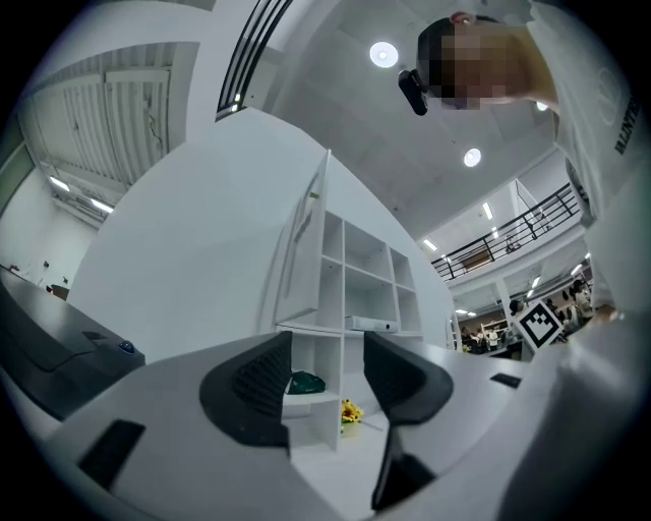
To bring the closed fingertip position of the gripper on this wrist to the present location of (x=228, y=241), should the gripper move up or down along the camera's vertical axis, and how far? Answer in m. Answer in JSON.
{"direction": "up", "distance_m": 0.143}

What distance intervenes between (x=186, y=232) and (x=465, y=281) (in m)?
5.47

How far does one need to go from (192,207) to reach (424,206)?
20.860 feet

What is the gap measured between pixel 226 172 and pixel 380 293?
53.34 inches

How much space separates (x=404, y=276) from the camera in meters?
1.16

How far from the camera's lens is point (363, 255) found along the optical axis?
123.1cm

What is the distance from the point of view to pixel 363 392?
0.75m

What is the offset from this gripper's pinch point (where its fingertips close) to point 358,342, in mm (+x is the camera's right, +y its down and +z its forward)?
(189, 476, 782)

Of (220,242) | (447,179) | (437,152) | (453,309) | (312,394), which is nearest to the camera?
(312,394)

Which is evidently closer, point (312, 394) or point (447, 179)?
point (312, 394)

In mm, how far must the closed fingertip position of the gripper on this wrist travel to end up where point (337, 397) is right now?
581

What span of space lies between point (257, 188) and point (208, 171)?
373 millimetres

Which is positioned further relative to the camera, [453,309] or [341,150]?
[341,150]

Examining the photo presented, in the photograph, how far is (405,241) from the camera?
199.5 centimetres

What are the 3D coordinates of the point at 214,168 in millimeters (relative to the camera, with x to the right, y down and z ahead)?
(-785, -627, 833)

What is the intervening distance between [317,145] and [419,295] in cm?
235.8

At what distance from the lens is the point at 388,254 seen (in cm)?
104.5

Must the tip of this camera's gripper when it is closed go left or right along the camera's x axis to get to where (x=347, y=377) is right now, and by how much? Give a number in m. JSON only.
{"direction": "right", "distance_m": 0.106}

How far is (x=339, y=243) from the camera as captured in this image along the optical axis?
84.7 centimetres

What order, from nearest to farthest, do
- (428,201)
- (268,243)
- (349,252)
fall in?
(268,243), (349,252), (428,201)

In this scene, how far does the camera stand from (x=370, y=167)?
4409mm

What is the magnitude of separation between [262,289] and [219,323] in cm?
25.9

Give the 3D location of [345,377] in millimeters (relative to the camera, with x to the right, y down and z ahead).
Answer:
(102, 673, 745)

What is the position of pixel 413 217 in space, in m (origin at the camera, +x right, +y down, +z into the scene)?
(3.301, -1.594, 5.356)

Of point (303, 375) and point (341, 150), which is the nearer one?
point (303, 375)

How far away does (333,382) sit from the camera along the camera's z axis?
0.52 meters

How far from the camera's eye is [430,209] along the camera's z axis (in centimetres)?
489.6
